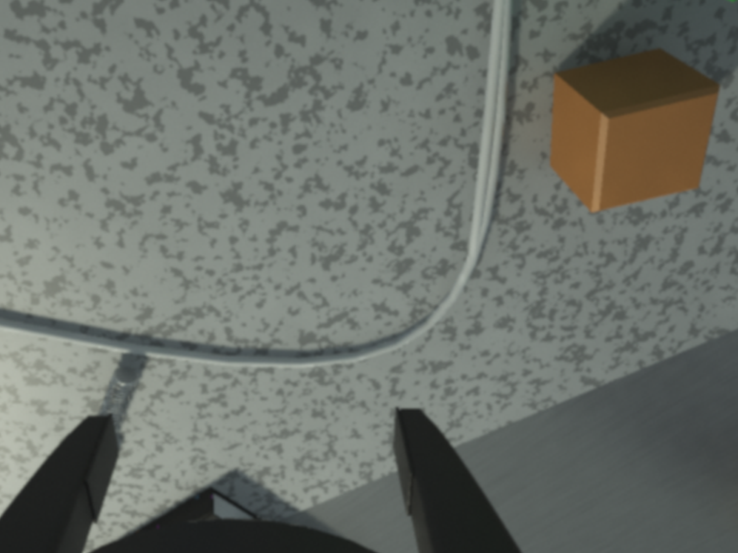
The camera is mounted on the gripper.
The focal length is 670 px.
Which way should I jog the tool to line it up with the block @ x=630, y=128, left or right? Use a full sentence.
Compared with the jaws, the block @ x=630, y=128 is off to the right.
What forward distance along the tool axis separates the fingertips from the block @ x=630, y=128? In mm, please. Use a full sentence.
Along the gripper's pointing direction, the block @ x=630, y=128 lies ahead of the fingertips by 67 millimetres.
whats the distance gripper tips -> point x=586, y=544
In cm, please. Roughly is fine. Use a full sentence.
Point x=586, y=544 sits 33 centimetres from the gripper's fingertips.
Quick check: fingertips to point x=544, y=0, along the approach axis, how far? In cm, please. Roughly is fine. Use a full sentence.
The remaining forward travel before the fingers are even with point x=544, y=0 is 9 centimetres.
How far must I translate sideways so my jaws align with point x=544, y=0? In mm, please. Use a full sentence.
Taken left-right from the claw, point x=544, y=0 is located 84 millimetres to the right.
